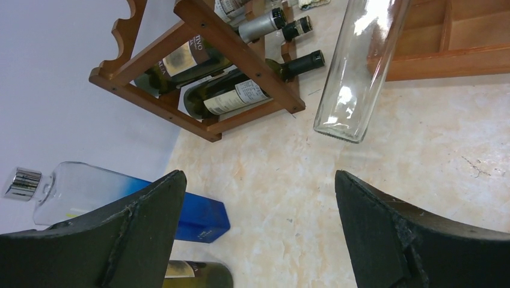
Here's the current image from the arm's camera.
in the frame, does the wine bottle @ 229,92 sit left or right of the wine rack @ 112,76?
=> right
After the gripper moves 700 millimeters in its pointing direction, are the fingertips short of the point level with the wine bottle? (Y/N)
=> N
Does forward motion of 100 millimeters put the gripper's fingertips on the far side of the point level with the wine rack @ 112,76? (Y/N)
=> N
